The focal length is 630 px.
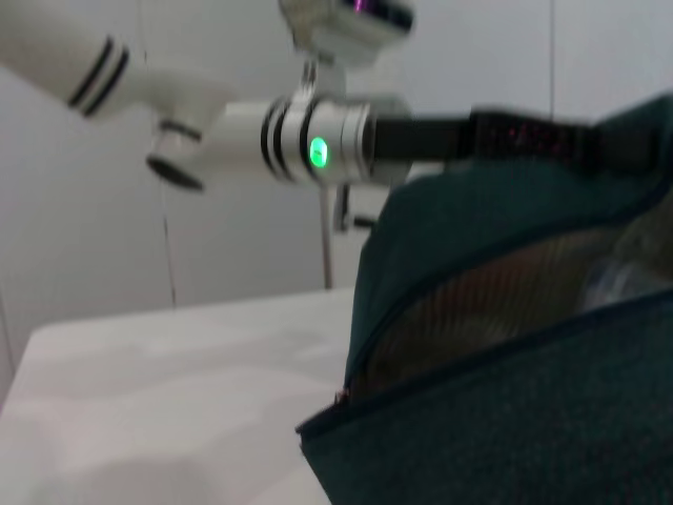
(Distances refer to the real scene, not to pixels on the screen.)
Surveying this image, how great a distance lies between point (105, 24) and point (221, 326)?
0.896 meters

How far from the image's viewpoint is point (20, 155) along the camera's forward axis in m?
1.289

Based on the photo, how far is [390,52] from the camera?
1020mm

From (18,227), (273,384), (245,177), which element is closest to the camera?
(245,177)

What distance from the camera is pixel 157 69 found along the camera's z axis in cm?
44.2

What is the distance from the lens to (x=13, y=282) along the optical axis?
1.326m

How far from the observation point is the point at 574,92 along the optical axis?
0.665 meters

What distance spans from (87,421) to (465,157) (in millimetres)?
326

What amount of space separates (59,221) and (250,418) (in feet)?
3.380

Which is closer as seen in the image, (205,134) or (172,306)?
(205,134)

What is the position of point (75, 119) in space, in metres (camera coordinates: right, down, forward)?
(-0.543, -0.275, 1.300)

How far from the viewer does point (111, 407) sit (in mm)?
474

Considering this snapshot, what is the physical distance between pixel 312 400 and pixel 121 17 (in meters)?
1.082

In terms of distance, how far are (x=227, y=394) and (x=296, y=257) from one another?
95.1cm

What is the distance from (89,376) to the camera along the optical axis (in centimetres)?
53.1

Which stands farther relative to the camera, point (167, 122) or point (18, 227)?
point (18, 227)

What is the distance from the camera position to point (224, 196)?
138.5cm

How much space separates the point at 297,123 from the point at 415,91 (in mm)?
625

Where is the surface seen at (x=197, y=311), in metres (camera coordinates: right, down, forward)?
(-0.163, 0.064, 0.712)

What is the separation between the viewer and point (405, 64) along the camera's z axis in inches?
38.65

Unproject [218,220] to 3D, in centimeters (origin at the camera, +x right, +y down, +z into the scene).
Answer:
(-27.4, -7.6, 139.2)

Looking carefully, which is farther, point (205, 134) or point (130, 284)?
point (130, 284)

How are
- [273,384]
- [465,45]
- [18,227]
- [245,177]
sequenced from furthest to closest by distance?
[18,227] → [465,45] → [273,384] → [245,177]
